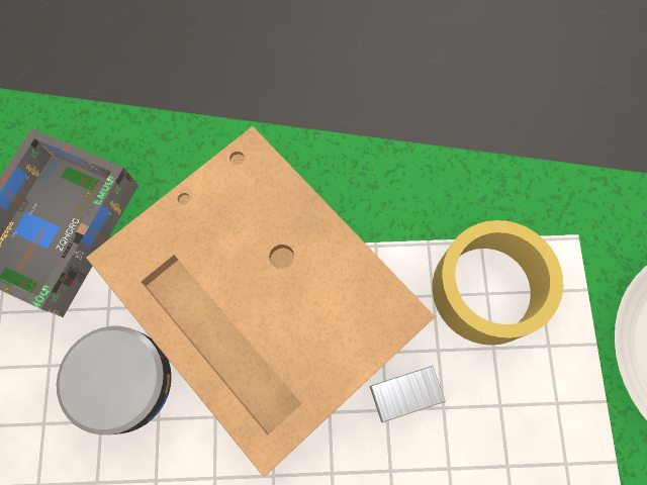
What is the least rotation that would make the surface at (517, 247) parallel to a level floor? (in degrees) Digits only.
90

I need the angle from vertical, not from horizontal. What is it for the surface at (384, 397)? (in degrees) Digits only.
90

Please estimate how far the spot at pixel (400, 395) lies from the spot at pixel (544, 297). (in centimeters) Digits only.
14

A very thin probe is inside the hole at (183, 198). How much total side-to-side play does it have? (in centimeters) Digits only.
1

